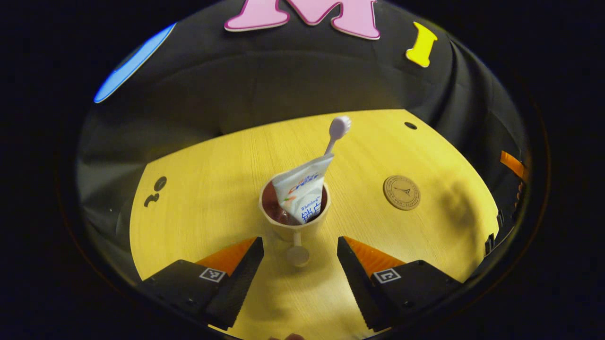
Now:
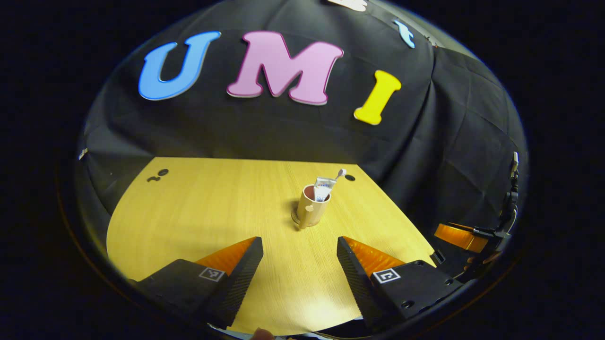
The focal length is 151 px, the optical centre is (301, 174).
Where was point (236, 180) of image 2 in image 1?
[279, 160]
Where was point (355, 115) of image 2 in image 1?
[408, 56]
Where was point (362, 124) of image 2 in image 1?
[414, 66]
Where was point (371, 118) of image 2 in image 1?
[422, 60]
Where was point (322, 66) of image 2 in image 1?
out of view
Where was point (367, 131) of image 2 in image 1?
[418, 73]
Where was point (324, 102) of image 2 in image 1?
[377, 37]
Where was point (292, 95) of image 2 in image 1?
[336, 24]
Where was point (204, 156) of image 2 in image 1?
[210, 136]
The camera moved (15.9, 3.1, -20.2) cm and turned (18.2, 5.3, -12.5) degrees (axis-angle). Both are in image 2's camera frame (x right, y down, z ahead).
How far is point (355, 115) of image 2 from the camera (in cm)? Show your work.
Match in image 1: (408, 56)
Lens distortion: too large to triangulate
Depth ≈ 58.7 cm
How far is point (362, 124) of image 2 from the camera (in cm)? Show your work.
Match in image 1: (414, 66)
Lens distortion: too large to triangulate
Depth ≈ 62.9 cm
